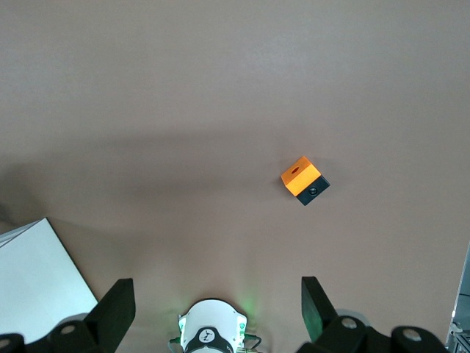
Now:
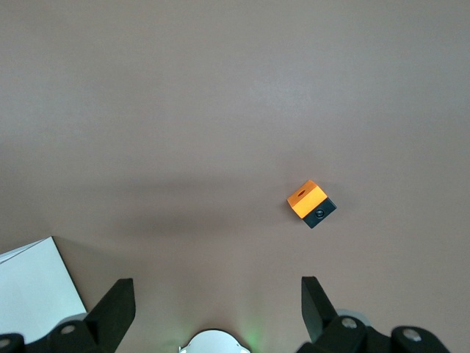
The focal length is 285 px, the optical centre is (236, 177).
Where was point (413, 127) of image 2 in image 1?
[411, 100]
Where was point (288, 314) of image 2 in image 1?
[281, 283]
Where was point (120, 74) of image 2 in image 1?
[101, 47]
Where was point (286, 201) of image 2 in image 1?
[279, 177]
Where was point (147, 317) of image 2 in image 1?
[147, 289]
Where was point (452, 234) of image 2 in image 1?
[442, 206]
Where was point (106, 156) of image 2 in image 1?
[94, 135]
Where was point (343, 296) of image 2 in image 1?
[334, 265]
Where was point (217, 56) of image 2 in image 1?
[206, 26]
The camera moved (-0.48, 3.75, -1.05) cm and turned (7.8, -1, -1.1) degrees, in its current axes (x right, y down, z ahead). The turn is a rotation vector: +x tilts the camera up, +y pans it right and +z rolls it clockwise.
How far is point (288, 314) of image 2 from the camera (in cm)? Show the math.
In image 1: (281, 283)
Lens distortion: small
With the camera's turn undone = (281, 283) rotated by (-7.8, 1, 1.1) degrees = (287, 331)
Parallax in y = 331 - 314 = 17 px
Pixels from centre = 331 - 177 = 154 px
Depth = (focal length × move down - pixels from centre × move ahead) / parallax = (285 × 3.75 - 154 × (-1.05)) / 17 = (1068.75 - (-161.7)) / 17 = 1230.45 / 17 = 72.4 cm
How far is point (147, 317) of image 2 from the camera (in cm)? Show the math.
In image 1: (147, 289)
Lens distortion: small
With the camera's turn undone = (147, 289) rotated by (-7.8, 1, 1.1) degrees = (144, 334)
Parallax in y = 334 - 317 = 17 px
Pixels from centre = 334 - 177 = 157 px
Depth = (focal length × move down - pixels from centre × move ahead) / parallax = (285 × 3.75 - 157 × (-1.05)) / 17 = (1068.75 - (-164.85)) / 17 = 1233.6 / 17 = 72.6 cm
